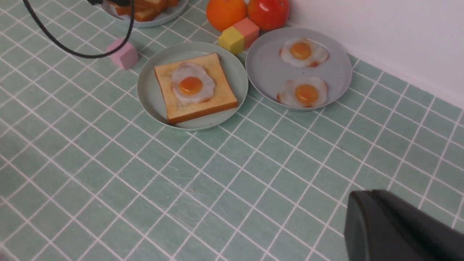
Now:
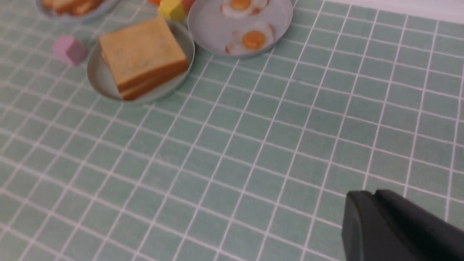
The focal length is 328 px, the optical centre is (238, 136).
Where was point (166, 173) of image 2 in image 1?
[194, 210]
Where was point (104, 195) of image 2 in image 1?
[130, 215]
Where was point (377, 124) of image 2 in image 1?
hidden
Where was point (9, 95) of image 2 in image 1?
[55, 82]
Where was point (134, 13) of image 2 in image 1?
[195, 31]
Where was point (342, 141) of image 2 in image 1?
hidden
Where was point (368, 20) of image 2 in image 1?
[423, 105]
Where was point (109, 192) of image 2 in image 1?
[134, 214]
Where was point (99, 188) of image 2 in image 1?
[126, 206]
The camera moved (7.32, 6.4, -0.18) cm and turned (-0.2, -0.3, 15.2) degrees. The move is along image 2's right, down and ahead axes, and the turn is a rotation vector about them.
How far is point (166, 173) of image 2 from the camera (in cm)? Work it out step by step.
Same point in image 1: (194, 210)
Lens distortion: small
Without the rotation = (194, 210) rotated by (0.2, 0.3, -15.2) degrees = (217, 217)
Parallax in x = 217 - 166 = 51 px
Pixels from centre = 217 - 238 = -21 px
Depth = (focal length * move right - pixels from centre * move ahead) / parallax = (328 * 7.32 - (-21) * (-0.18)) / 51 = (2400.96 - 3.78) / 51 = 2397.18 / 51 = 47.0 cm
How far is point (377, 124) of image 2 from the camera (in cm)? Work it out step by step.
Same point in image 1: hidden, so can't triangulate
Depth ~ 47.6 cm
